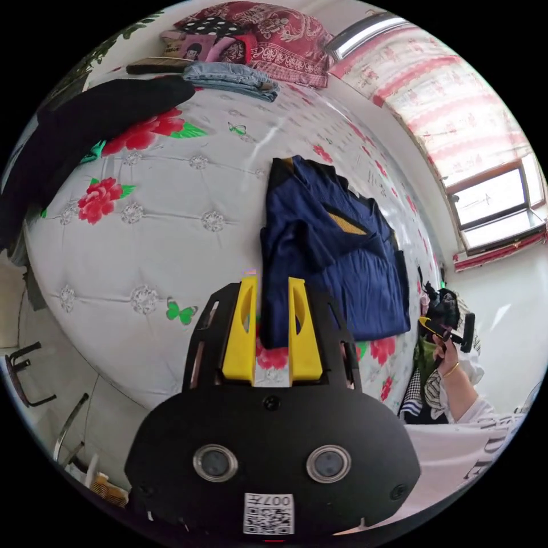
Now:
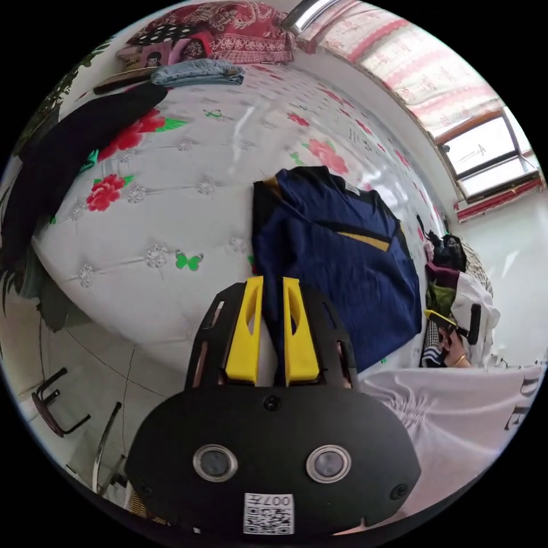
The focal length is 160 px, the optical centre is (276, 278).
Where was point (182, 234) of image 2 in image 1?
[176, 277]
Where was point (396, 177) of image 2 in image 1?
[403, 222]
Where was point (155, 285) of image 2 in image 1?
[141, 333]
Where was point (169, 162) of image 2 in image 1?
[176, 180]
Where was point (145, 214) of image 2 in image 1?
[138, 243]
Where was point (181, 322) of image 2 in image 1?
[166, 377]
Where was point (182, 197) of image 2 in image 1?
[183, 230]
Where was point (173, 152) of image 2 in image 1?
[183, 167]
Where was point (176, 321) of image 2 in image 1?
[161, 375]
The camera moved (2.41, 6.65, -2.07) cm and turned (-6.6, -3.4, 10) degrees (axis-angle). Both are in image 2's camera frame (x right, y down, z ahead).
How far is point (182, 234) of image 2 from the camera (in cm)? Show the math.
Match in image 1: (176, 277)
Lens distortion: too large to triangulate
Depth ≈ 21.6 cm
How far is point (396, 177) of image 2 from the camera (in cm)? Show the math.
Match in image 1: (403, 222)
Lens distortion: too large to triangulate
Depth ≈ 69.1 cm
